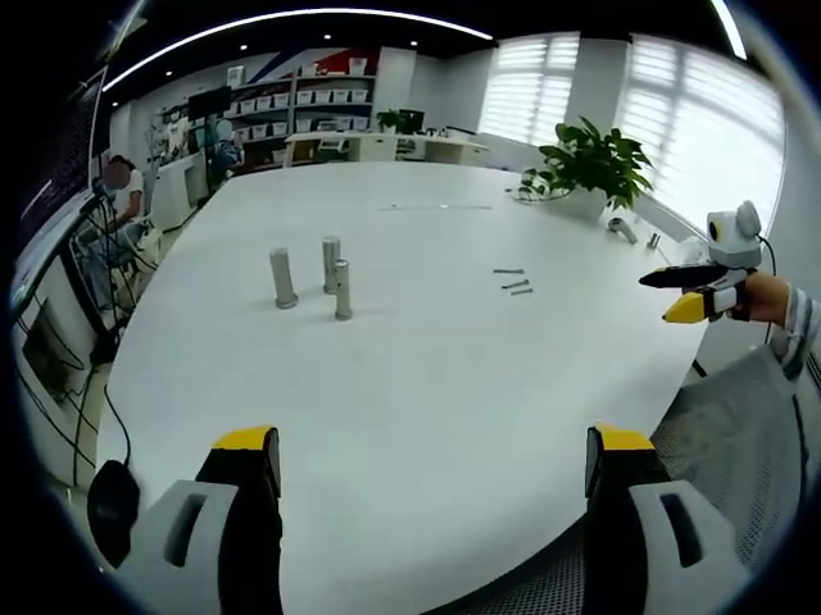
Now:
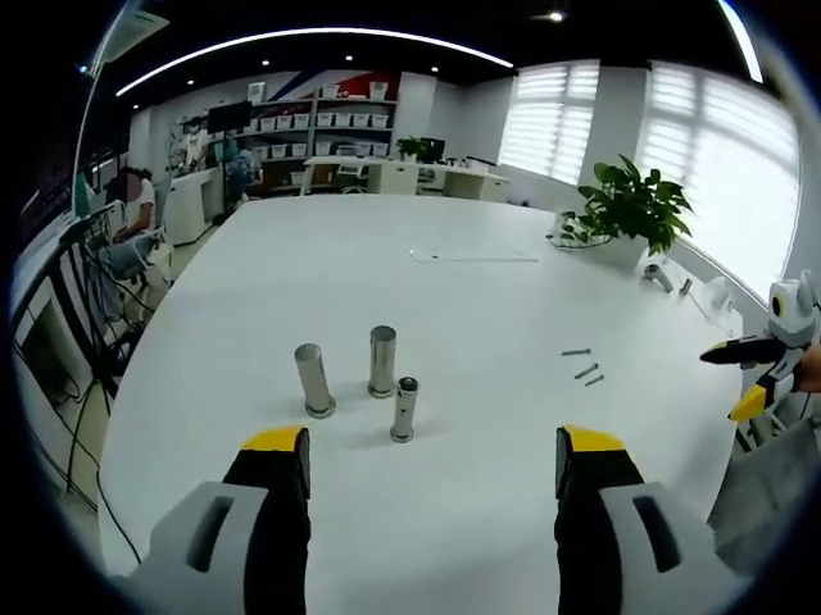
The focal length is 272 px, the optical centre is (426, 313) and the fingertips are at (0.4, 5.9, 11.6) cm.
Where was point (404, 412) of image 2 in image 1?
[342, 294]
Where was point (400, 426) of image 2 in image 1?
[341, 306]
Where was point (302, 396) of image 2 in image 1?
[274, 297]
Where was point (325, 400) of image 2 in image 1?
[290, 296]
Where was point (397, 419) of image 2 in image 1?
[338, 301]
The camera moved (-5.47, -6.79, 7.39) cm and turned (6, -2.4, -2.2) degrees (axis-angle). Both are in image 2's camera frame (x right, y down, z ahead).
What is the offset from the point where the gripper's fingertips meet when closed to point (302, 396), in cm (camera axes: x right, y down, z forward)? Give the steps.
In image 1: (274, 297)
Lens distortion: too large to triangulate
Depth by eye ≈ 21.2 cm
Right of the camera ≈ -10.9 cm
Down from the camera ≈ 7.3 cm
Offset = (right, down, depth) - fingertips = (-10.9, 7.3, 21.2) - (0.4, 5.9, 11.6) = (-11.3, 1.4, 9.6) cm
Would closing now pinch that exact spot? no
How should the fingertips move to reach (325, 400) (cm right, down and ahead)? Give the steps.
In image 1: (290, 296)
Lens distortion: too large to triangulate
Depth by eye ≈ 19.7 cm
Right of the camera ≈ -8.1 cm
Down from the camera ≈ 6.9 cm
Offset = (right, down, depth) - fingertips = (-8.1, 6.9, 19.7) - (0.4, 5.9, 11.6) = (-8.5, 1.0, 8.1) cm
Would closing now pinch that exact spot? no
